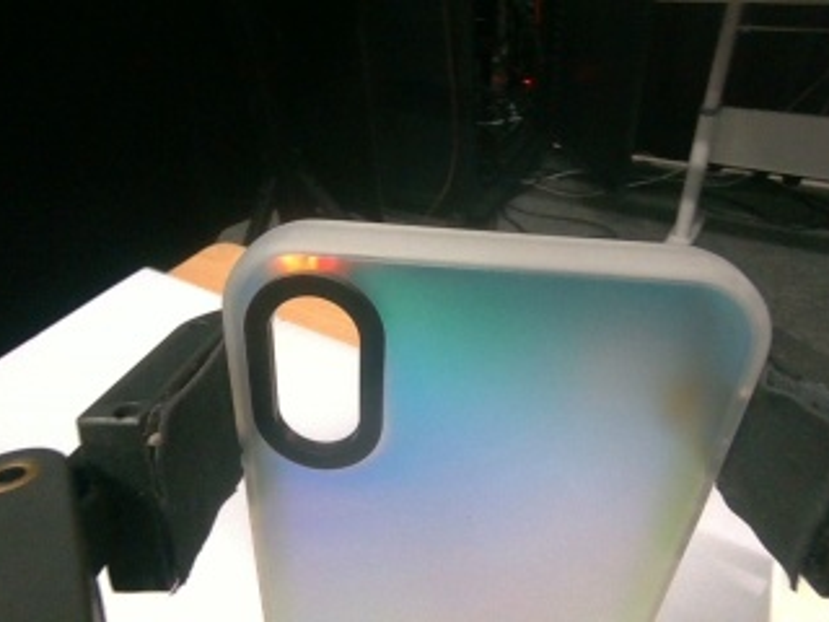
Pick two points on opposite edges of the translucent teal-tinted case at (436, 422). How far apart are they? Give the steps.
True size ≈ 6.8 cm
Edge pixels: (239, 422), (737, 422)
Apparent size = 737 − 239 = 498 px
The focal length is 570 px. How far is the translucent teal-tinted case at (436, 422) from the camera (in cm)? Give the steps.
Distance = focal length × true size ÷ apparent size = 570 × 6.8 ÷ 498 = 7.8 cm
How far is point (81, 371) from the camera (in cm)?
47.4
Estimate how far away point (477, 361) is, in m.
0.072
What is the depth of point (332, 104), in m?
1.431
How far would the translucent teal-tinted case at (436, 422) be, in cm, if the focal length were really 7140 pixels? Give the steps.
Distance = focal length × true size ÷ apparent size = 7140 × 6.8 ÷ 498 = 97.5 cm
